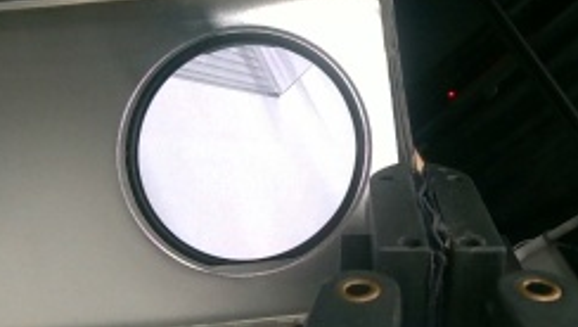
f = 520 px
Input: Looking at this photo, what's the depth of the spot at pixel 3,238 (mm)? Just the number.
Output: 112
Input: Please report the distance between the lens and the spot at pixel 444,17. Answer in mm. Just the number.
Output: 1477
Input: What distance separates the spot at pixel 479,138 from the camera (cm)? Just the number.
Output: 201.0
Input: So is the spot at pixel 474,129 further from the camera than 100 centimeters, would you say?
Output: Yes
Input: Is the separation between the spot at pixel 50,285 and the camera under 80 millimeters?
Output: No
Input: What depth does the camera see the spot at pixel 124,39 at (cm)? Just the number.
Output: 10.5
